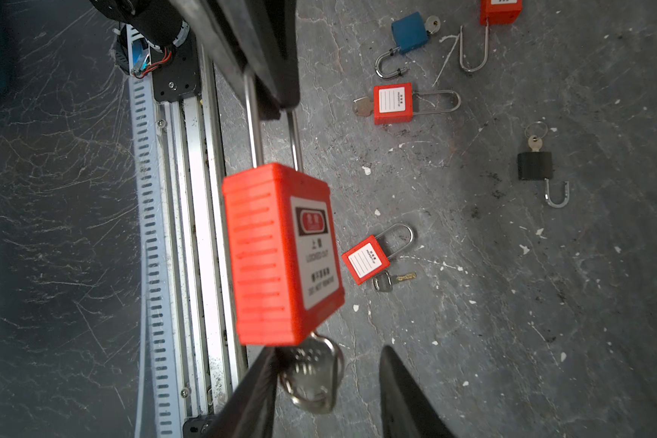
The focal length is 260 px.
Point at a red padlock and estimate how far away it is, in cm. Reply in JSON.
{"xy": [365, 260], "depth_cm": 29.6}
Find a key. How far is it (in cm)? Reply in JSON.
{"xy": [383, 281], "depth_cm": 30.8}
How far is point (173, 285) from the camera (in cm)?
35.3
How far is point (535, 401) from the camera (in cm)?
27.6
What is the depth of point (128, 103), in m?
0.39
